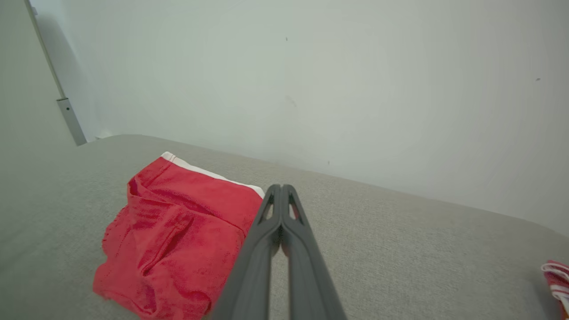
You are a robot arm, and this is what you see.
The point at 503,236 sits 28.5 cm from the camera.
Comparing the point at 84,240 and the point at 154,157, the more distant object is the point at 154,157.
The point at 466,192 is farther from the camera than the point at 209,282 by 36.8 cm.
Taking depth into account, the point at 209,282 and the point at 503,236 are 37.8 cm apart.
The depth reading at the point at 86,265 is 23.5 cm.
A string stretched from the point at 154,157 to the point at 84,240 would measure 21.9 cm.
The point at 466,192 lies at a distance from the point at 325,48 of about 50.6 cm.
